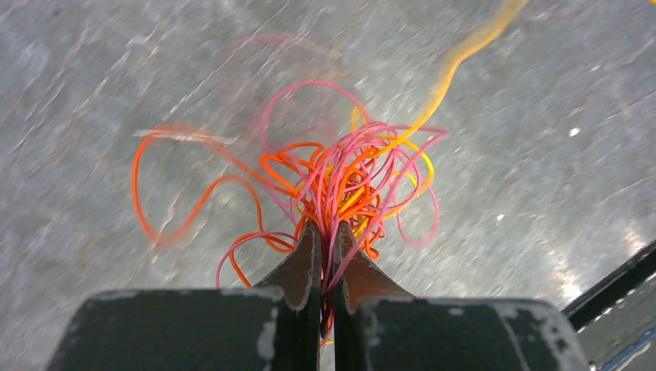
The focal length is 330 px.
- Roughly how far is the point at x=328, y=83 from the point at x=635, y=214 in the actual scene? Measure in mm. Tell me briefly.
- Just about 321 millimetres.
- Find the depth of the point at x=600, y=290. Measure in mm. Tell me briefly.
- 326 millimetres from the camera.
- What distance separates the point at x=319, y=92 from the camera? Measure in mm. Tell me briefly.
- 235 millimetres or so.
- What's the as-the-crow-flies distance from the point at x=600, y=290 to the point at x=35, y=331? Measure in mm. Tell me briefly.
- My estimate is 476 millimetres.
